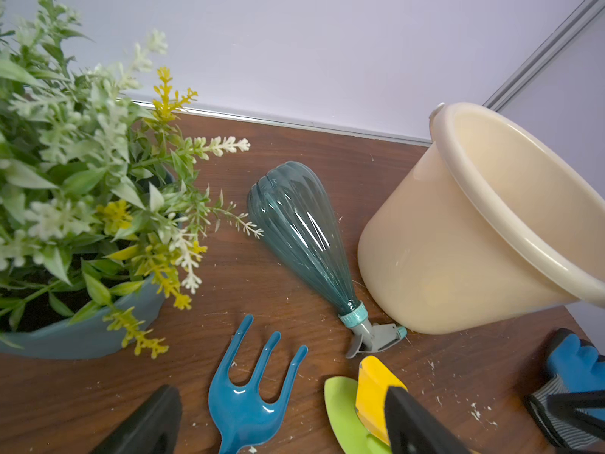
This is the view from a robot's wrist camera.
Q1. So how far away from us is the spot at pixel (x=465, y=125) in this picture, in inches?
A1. 12.1 in

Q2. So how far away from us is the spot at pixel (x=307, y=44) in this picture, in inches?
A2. 16.6 in

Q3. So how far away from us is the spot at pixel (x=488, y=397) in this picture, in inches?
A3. 13.1 in

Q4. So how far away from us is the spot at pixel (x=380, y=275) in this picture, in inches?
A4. 11.9 in

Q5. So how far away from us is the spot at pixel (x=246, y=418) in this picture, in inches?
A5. 8.1 in

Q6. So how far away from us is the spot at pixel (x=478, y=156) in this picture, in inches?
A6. 13.1 in

